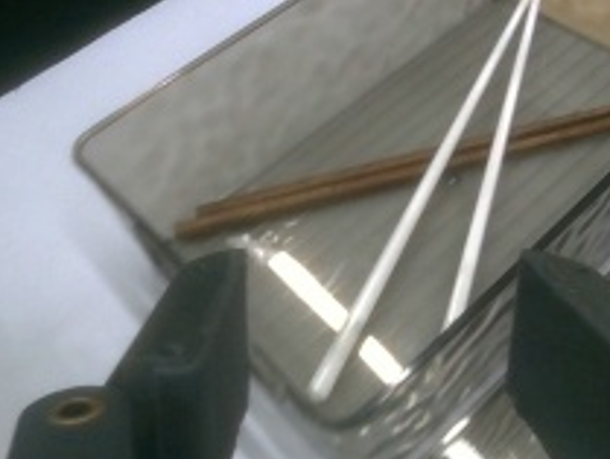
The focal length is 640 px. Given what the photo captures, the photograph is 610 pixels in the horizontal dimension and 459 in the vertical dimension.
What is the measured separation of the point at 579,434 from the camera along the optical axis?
0.252 ft

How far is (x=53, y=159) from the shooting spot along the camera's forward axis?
0.352m

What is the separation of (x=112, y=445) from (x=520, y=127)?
276 mm

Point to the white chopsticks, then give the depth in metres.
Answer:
(485, 182), 0.280 metres

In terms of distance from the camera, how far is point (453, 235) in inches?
10.97

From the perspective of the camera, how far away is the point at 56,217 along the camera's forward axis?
32.7 cm

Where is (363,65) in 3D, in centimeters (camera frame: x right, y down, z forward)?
(3.0, -8.3, 32.8)

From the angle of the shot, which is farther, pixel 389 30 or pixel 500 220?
pixel 389 30

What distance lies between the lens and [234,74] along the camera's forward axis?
27.5 centimetres

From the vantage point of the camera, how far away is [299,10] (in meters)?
0.278

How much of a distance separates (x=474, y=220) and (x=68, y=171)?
21.4 centimetres

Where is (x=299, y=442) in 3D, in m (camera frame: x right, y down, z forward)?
(-0.002, 0.081, 0.239)

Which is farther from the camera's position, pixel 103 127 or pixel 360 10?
pixel 360 10

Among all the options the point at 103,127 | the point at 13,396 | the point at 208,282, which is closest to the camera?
the point at 208,282

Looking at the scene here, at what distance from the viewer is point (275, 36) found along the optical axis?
27.8 centimetres

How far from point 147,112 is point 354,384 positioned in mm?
135

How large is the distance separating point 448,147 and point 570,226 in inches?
4.47

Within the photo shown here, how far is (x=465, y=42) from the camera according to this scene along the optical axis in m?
0.349
